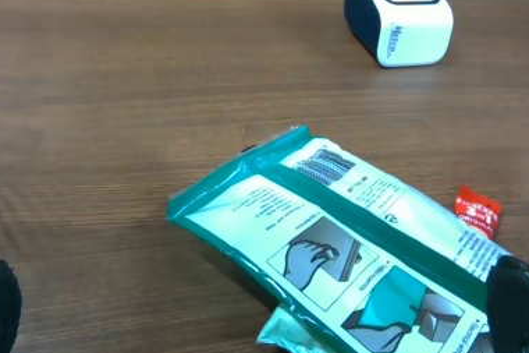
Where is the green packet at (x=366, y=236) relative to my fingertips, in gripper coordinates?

6.3cm right / 9.6cm down / 13.0cm forward.

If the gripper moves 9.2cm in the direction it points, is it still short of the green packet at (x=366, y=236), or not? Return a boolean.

True

